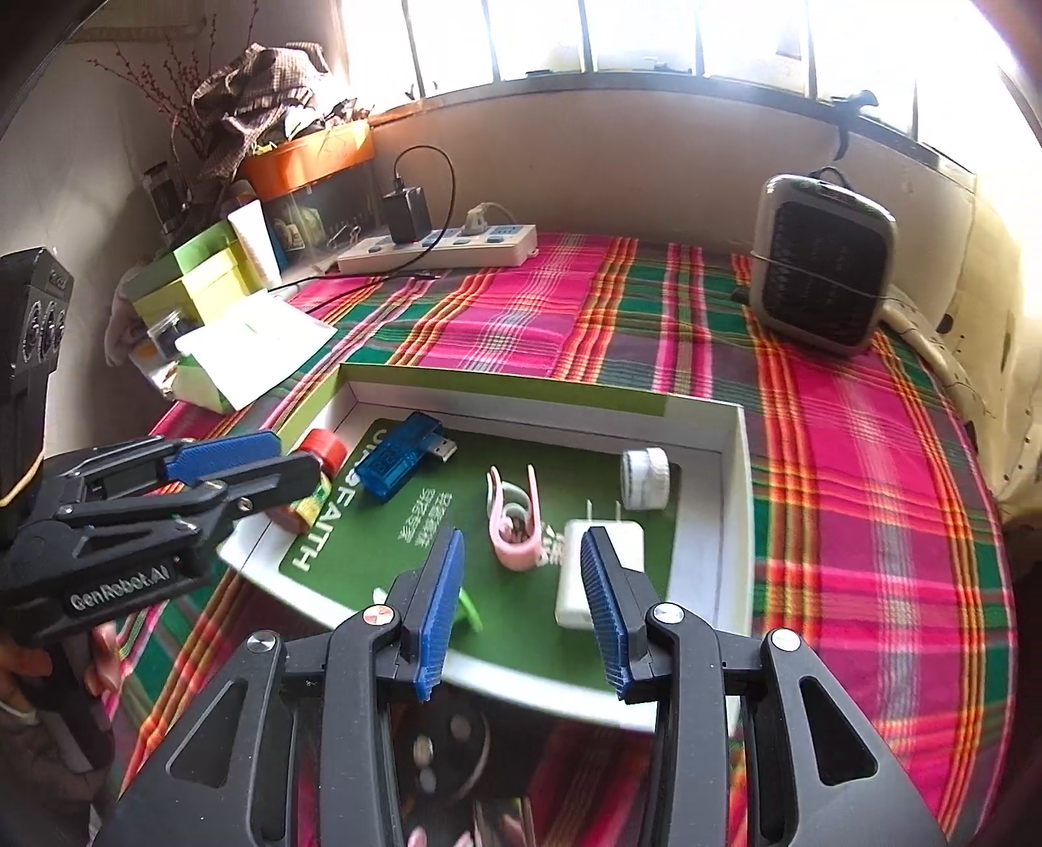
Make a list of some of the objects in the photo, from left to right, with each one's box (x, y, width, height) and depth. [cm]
1. white paper sheet: [176, 291, 159, 119]; 31.6 cm
2. shallow cardboard box: [221, 364, 532, 368]; 15.4 cm
3. orange planter: [239, 121, 135, 80]; 41.7 cm
4. white power strip: [337, 224, 200, 51]; 38.4 cm
5. blue USB device: [355, 412, 102, 91]; 20.1 cm
6. black charger plug: [382, 175, 50, 69]; 41.0 cm
7. white power adapter: [460, 201, 56, 36]; 42.0 cm
8. pink hair clip: [486, 465, 56, 106]; 17.1 cm
9. white power adapter: [555, 504, 89, 127]; 13.6 cm
10. white cylindrical roll: [621, 448, 49, 63]; 16.7 cm
11. grey portable heater: [749, 175, 148, 181]; 20.4 cm

